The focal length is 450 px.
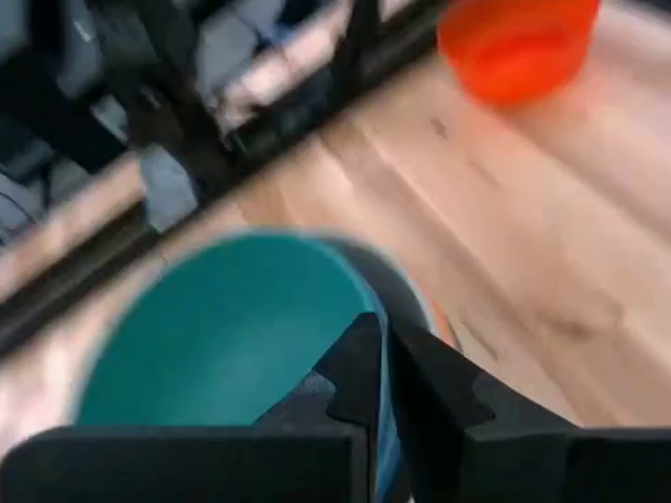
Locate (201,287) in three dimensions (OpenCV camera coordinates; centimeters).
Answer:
(-6.9, 1.9, 23.6)

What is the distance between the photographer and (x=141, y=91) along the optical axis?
1.123 ft

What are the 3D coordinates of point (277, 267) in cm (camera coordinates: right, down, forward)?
(-2.9, 0.8, 22.5)

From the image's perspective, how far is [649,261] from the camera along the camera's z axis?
25.5cm

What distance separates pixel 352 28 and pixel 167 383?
32.3cm

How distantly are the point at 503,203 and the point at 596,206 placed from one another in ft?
0.19

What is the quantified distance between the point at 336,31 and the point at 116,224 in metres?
0.33

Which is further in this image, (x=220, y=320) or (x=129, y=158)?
(x=129, y=158)

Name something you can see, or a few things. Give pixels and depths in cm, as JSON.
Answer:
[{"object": "teal bowl", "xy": [222, 336], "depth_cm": 24.3}]

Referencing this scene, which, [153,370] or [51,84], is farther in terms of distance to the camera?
[51,84]

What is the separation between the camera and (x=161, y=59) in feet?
1.07

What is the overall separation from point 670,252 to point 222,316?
9.99 inches

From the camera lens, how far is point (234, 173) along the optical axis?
1.436 ft

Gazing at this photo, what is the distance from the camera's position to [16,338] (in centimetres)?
46.6

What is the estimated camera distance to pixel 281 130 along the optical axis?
17.29 inches

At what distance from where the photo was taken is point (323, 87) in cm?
43.1

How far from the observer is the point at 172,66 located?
0.33m

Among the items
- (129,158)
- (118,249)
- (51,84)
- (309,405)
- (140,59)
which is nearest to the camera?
(309,405)
